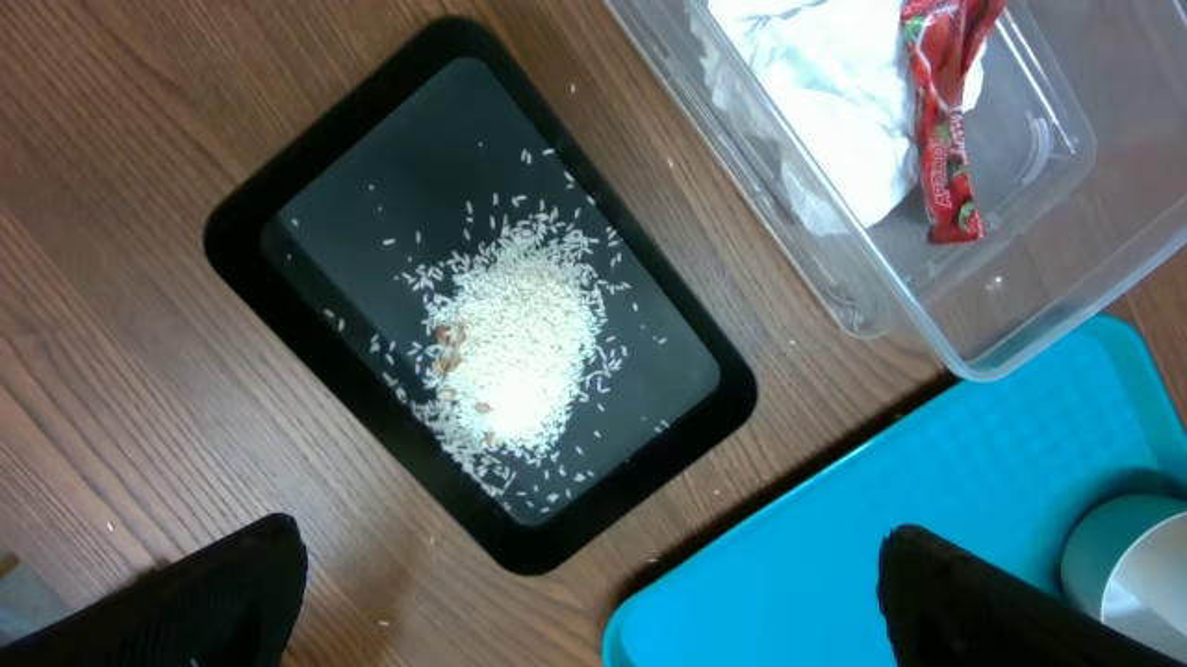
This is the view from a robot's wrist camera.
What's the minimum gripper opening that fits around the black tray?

approx. 20.6cm

